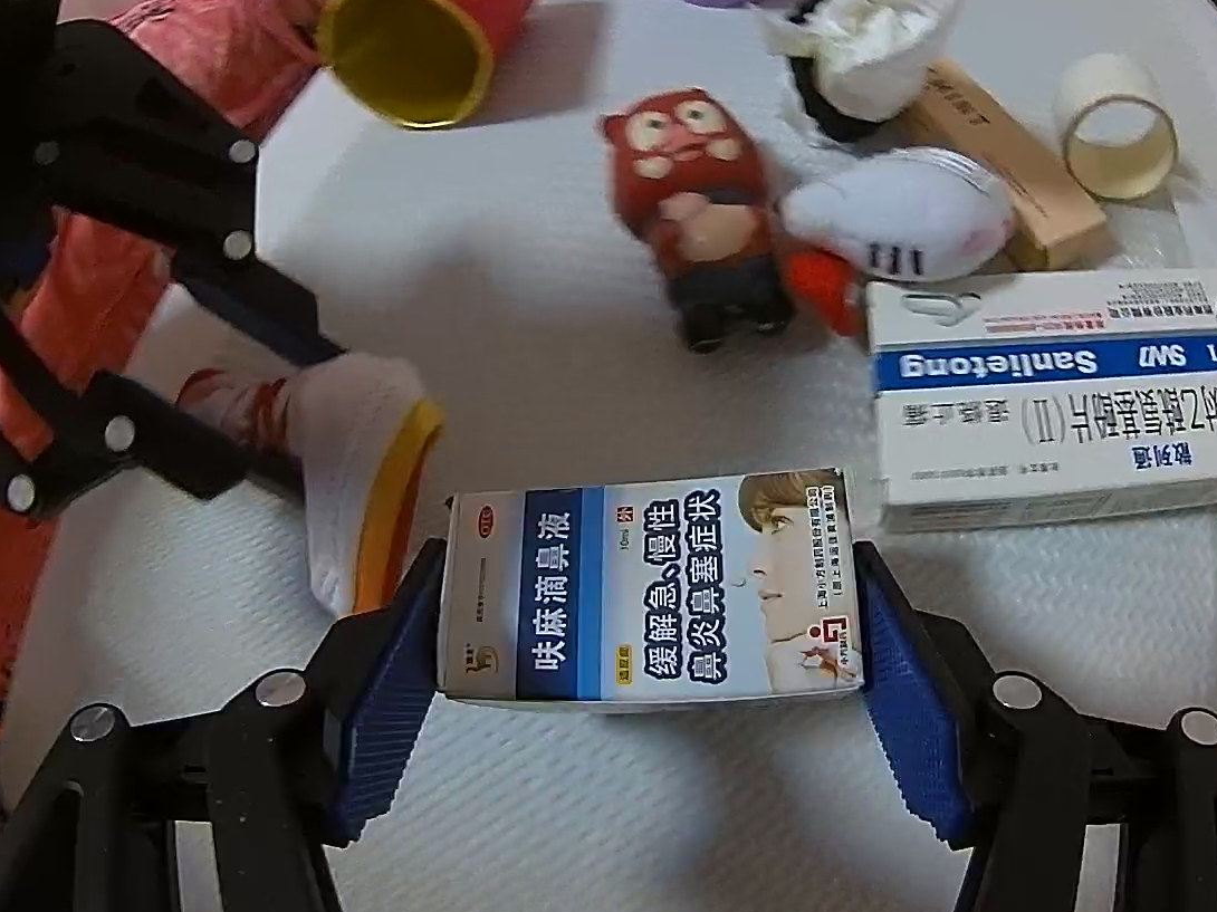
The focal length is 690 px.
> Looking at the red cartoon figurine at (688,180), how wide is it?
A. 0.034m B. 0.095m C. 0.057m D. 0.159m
A.
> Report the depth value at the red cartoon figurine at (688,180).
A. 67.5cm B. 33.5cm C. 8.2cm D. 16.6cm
D.
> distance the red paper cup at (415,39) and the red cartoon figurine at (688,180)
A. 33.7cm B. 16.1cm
B.
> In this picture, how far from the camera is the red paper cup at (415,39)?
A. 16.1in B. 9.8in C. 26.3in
B.
